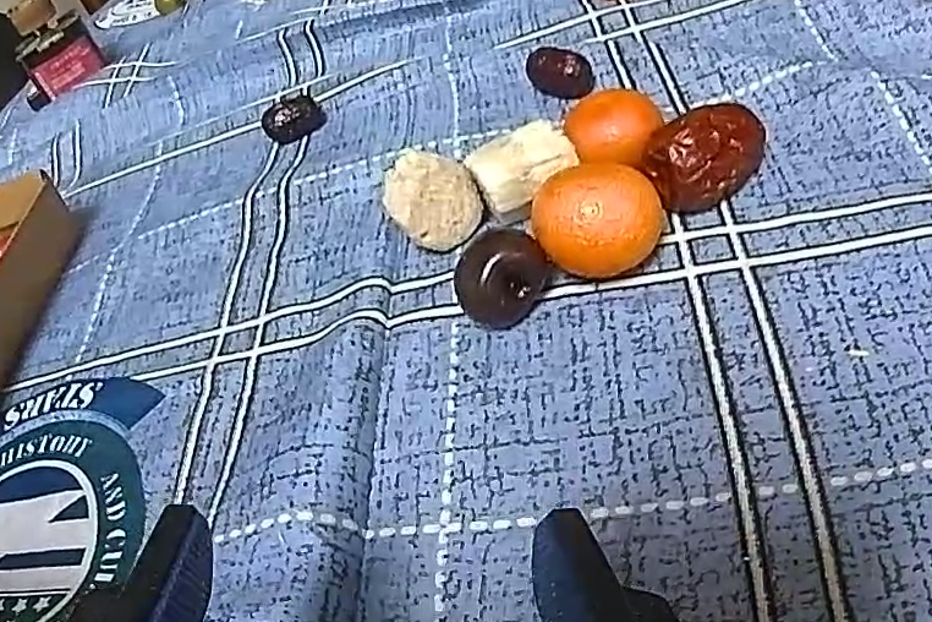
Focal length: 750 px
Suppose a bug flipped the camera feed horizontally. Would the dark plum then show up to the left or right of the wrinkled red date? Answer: right
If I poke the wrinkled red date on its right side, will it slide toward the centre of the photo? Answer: yes
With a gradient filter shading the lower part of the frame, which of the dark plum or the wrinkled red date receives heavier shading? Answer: the dark plum
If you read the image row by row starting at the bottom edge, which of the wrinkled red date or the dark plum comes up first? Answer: the dark plum
